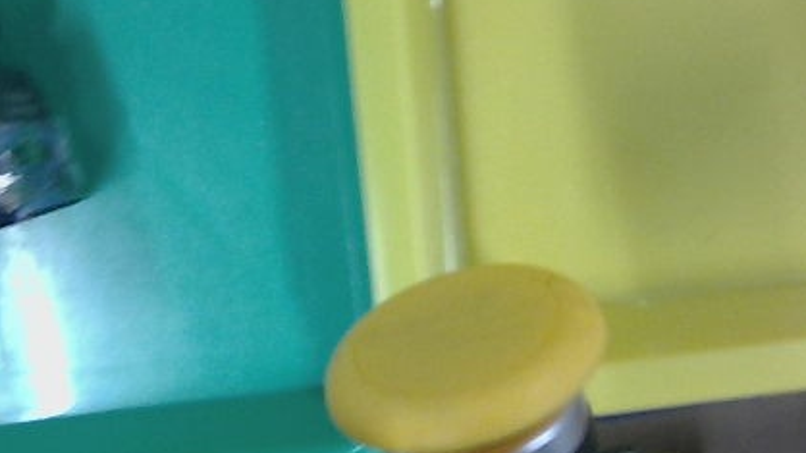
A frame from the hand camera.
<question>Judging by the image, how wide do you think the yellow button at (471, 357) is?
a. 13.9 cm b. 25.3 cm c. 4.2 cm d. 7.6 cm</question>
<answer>c.</answer>
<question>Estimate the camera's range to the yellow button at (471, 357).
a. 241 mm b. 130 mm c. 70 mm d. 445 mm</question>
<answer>b.</answer>
